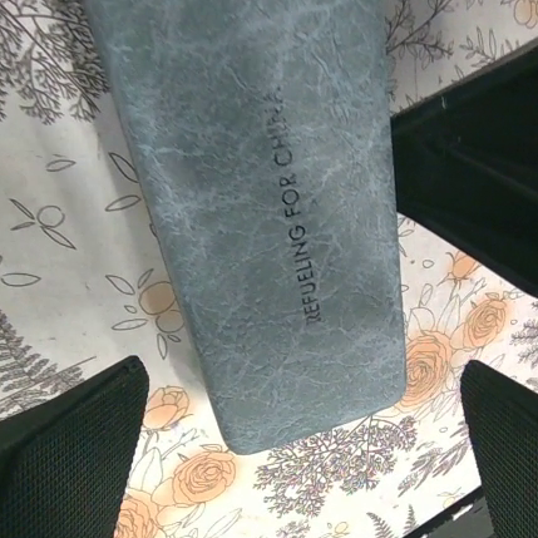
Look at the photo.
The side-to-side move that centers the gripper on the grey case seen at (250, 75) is 1.3 centimeters to the left.
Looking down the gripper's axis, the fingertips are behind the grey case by 4.1 centimeters.
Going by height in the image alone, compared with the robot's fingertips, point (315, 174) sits higher.
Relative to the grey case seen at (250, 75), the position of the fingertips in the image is lower.
